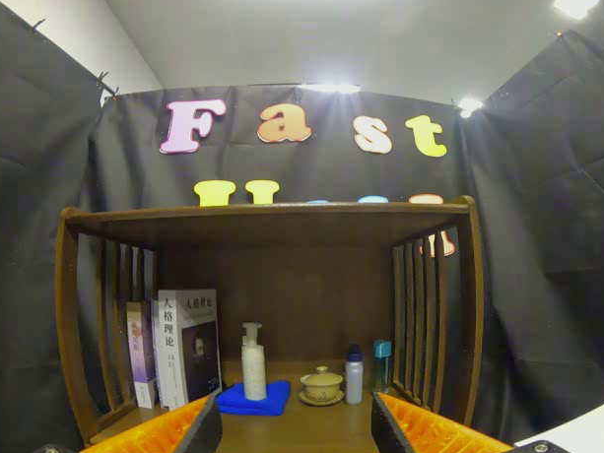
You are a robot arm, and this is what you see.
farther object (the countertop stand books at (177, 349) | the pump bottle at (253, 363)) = pump bottle
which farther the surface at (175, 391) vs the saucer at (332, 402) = saucer at (332, 402)
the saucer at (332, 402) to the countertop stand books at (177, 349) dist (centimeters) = 30
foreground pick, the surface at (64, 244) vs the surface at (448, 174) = surface at (64, 244)
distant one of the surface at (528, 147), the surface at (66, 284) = surface at (528, 147)
